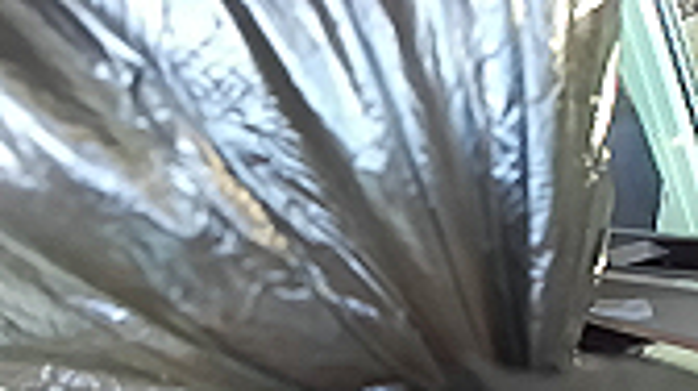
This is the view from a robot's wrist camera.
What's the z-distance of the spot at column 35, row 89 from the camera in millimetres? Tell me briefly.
Somewhere near 89 millimeters.
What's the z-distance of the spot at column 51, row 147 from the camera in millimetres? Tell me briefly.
Its depth is about 93 millimeters.
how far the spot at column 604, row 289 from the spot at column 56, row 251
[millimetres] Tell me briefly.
Best guess: 269 millimeters.
